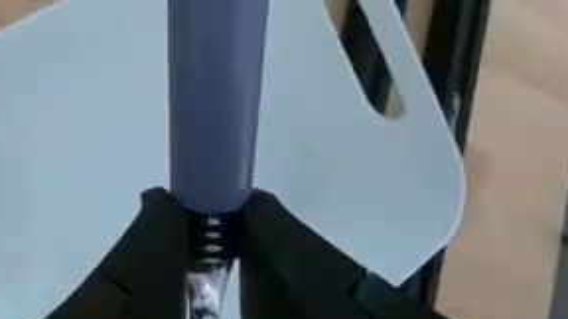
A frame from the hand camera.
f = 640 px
Estimate how far from the lens the white lid at (123, 174) is. Report lengths in centimetres. Round it. Just the number. 24
How far apart, point to point, are the white lid at (123, 174) and the spot at (162, 199) (centimetres)? Round it. Just the number. 15
Is it the case that the spot at (174, 306) lies farther from the camera than the spot at (162, 199)? no
Less than 9 centimeters from the camera: is that where the spot at (12, 288) is? no
Which is closer to where the photo was taken from, the spot at (539, 195) or the spot at (93, 191)? spot at (93, 191)
distance from camera to the spot at (271, 292) (centimetres)? Round it. Just the number. 9
At what distance from the camera does the spot at (507, 121) appear (centimetres)? Round it. Just the number. 39
How far is the spot at (271, 292) located from the spot at (12, 288) (centimetres)? Round it. Just the number. 17
